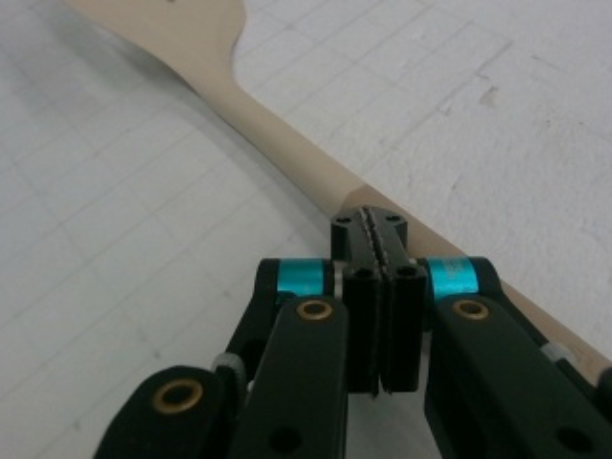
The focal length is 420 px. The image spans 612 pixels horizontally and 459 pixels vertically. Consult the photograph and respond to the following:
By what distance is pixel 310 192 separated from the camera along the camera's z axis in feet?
0.427

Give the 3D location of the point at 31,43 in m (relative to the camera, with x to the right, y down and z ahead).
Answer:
(-0.126, -0.086, 0.196)

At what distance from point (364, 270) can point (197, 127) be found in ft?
0.333

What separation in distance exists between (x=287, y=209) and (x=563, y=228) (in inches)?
3.14

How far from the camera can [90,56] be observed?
0.185 m

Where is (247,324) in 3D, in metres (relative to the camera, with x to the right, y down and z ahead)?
(-0.011, 0.017, 0.076)

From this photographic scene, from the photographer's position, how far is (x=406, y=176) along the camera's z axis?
0.130 meters

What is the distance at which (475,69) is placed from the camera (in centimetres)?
15.1

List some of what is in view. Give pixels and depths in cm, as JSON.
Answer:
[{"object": "wooden spatula", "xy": [215, 77], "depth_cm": 16.4}]

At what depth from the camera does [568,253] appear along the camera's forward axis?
0.110m

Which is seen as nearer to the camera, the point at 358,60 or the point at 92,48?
the point at 358,60

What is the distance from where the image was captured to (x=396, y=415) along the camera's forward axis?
91 millimetres

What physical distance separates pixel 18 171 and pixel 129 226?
0.182ft

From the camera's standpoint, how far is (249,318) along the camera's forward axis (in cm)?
7.7

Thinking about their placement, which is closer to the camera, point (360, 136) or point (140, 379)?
point (140, 379)

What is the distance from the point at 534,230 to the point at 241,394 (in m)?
0.093

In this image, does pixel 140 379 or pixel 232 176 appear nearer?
pixel 140 379

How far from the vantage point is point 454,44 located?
0.160 m
